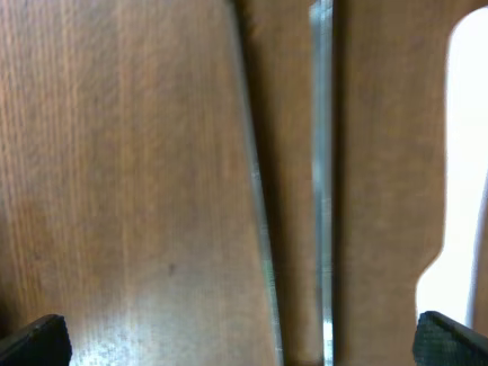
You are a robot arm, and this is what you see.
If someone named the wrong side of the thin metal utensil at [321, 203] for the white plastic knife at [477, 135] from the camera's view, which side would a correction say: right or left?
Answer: right
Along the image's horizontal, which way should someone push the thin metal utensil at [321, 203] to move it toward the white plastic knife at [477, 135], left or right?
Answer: right
